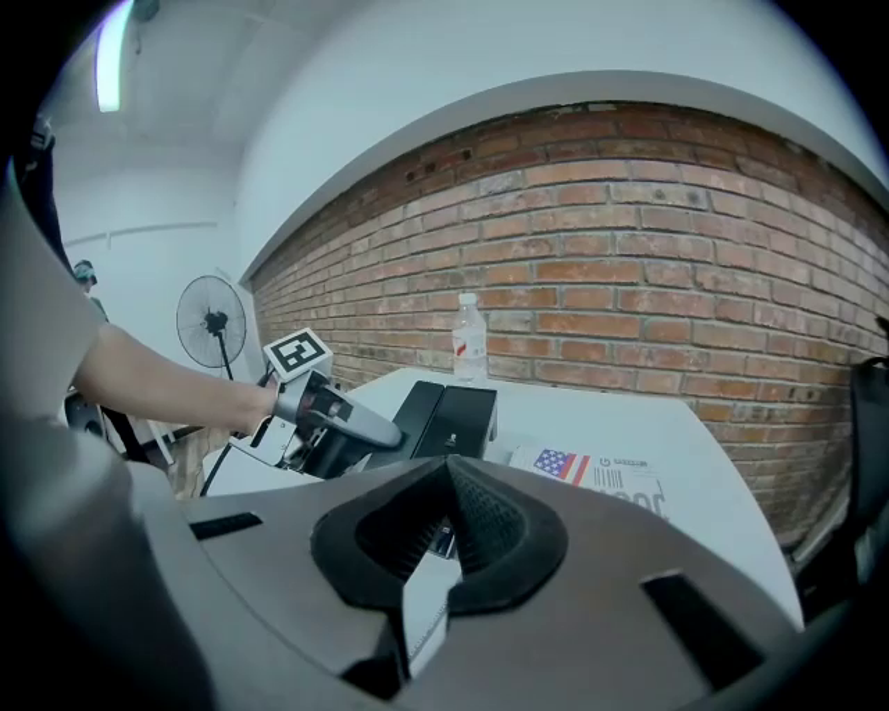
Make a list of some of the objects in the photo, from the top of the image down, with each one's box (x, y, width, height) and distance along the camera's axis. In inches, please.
- clear plastic bottle: [453, 293, 35, 89], 15.6 in
- black box: [365, 380, 132, 88], 9.8 in

